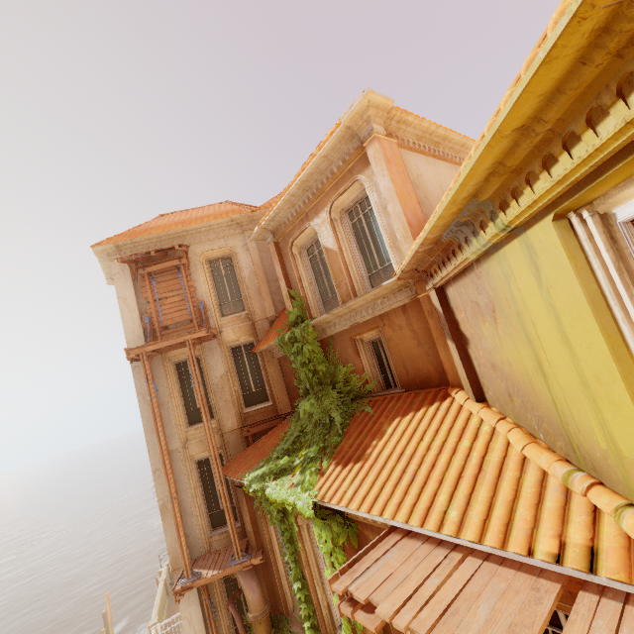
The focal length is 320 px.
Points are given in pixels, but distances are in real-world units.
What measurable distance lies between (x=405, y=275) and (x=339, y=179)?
3791 mm

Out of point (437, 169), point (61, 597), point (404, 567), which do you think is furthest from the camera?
point (61, 597)

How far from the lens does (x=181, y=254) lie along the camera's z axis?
43.4ft

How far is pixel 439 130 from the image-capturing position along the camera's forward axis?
8.70 meters

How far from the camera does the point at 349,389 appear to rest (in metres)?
9.45

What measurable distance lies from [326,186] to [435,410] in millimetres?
6455

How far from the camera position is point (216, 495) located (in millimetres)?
12023

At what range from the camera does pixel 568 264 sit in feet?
9.71

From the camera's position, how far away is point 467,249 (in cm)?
436

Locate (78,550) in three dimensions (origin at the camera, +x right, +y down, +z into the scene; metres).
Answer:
(-48.57, 47.56, 64.62)

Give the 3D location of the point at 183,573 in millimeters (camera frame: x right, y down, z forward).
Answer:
(-4338, 8337, 10320)

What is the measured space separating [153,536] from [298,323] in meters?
71.3

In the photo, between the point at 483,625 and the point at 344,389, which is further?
the point at 344,389

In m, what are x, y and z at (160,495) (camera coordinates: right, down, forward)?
(-5.59, 6.40, 11.35)

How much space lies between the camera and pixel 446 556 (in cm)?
411

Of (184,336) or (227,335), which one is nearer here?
(184,336)

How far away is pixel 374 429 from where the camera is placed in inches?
285

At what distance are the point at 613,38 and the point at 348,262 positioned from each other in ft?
23.7

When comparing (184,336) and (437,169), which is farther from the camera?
(184,336)

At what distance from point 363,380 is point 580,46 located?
8.02 m

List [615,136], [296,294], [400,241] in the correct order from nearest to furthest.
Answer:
[615,136] < [400,241] < [296,294]

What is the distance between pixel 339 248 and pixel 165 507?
10.9m

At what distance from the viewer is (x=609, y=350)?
2803mm
